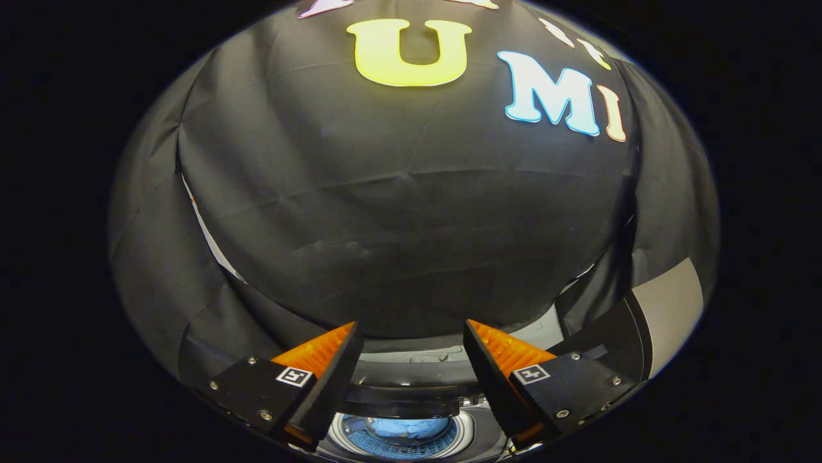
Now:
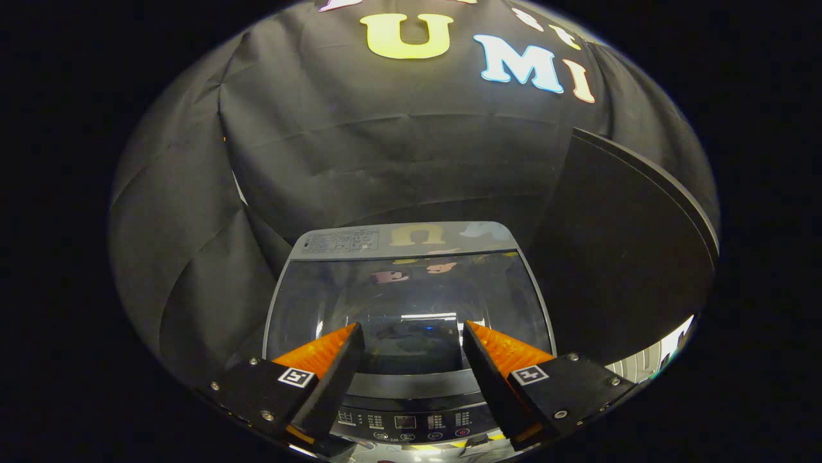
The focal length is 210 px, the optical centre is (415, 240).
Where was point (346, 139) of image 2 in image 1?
[332, 207]
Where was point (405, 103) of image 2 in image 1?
[405, 158]
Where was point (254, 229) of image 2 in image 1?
[243, 299]
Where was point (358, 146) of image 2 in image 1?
[346, 215]
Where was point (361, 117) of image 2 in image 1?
[349, 177]
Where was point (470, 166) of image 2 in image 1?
[480, 234]
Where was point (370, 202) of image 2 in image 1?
[364, 273]
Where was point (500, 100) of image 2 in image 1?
[525, 148]
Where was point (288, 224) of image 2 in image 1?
[277, 291]
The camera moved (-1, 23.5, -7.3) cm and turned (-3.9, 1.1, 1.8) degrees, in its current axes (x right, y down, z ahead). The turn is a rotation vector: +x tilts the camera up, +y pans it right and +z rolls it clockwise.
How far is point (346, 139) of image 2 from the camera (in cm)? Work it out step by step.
Same point in image 1: (332, 207)
Lens distortion: too large to triangulate
Estimated depth ~ 55.8 cm
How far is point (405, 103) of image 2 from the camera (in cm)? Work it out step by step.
Same point in image 1: (405, 158)
Lens distortion: too large to triangulate
Estimated depth ~ 53.4 cm
